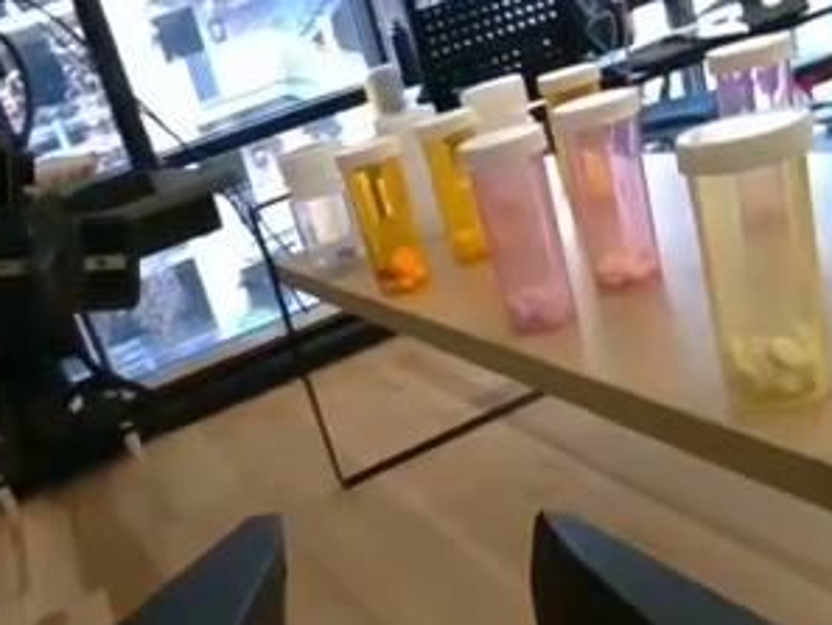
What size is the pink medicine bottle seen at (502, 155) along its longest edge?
Roughly 64 mm at its longest.

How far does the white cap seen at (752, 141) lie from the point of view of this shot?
Roughly 188 mm from the viewpoint.

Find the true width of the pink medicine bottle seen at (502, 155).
About 22 mm, judging by the image.

